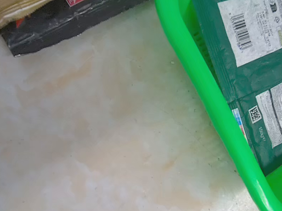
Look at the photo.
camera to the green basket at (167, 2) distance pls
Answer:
Looks like 17.2cm.
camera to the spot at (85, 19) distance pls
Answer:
Looks like 25.0cm.
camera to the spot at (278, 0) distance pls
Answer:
Looks like 23.5cm.
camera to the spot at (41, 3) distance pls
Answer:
Looks like 23.8cm.
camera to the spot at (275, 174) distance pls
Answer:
Looks like 23.9cm.
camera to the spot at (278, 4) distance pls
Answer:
Looks like 23.4cm.
